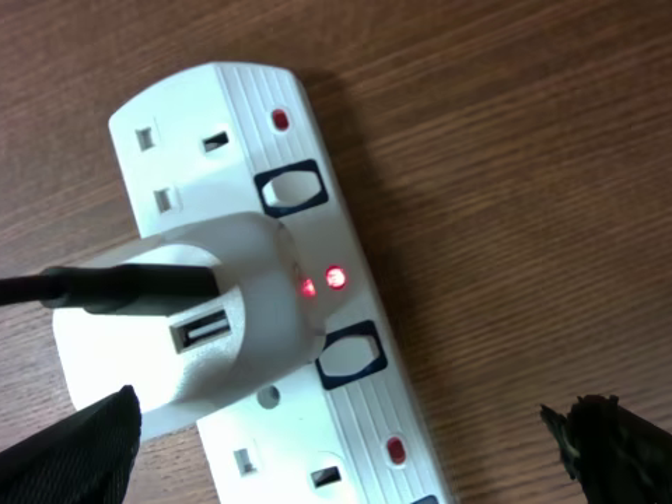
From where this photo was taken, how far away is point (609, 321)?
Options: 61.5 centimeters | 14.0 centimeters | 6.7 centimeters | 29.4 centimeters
14.0 centimeters
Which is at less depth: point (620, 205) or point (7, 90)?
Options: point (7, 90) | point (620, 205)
point (620, 205)
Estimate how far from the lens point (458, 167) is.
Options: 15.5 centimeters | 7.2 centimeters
15.5 centimeters
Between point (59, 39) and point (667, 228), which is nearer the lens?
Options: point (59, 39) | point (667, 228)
point (667, 228)
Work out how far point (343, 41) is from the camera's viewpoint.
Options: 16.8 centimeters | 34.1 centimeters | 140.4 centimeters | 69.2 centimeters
16.8 centimeters
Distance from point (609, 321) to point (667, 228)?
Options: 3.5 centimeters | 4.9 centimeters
3.5 centimeters
